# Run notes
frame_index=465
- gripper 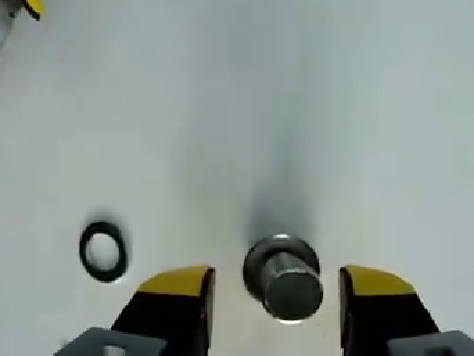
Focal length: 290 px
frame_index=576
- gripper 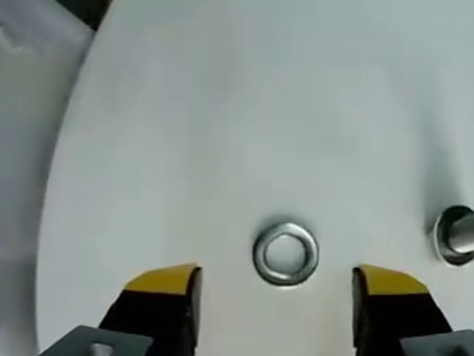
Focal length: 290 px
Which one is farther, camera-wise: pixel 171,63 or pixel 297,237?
pixel 171,63
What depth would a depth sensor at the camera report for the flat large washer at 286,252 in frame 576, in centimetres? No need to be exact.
15
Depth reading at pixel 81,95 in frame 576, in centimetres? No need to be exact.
21
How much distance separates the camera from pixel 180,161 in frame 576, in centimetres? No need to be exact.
18
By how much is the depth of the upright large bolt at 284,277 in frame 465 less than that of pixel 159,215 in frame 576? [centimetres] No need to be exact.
9
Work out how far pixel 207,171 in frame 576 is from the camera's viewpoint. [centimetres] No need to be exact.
17
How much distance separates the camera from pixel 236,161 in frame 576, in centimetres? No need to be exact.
17
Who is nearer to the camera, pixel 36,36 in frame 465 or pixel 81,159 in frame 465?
pixel 81,159 in frame 465
